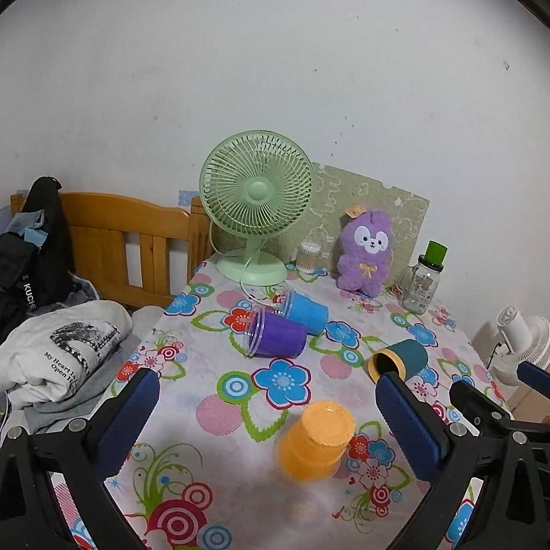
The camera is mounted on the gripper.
### Tell me the actual length of the purple cup @ (x=273, y=336). (Unit: centimeters) Tell me briefly.
Maybe 9.2 centimeters.

### Ignore everything else; how wide is the purple cup @ (x=273, y=336)? (Unit: centimeters) Tell me briefly.
Probably around 6.3 centimeters.

### The green desk fan or the flowered tablecloth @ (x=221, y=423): which one is nearer the camera? Answer in a sentence.
It looks like the flowered tablecloth is nearer.

### Which one is less deep in the scene, the cotton swab tub or the orange cup @ (x=316, y=442)? Tell me briefly.
The orange cup, I think.

### Which one's nearer, the blue cup @ (x=303, y=311) or the green lid? Tell me briefly.
Going with the blue cup.

### Estimate the distance between the camera and the purple plush toy. (Unit: centimeters) Tell me briefly.
Depth: 58.7 centimeters.

### The purple plush toy @ (x=365, y=251) is how far from the orange cup @ (x=316, y=442)? (Unit: centimeters) Tell me briefly.
~49.7 centimeters

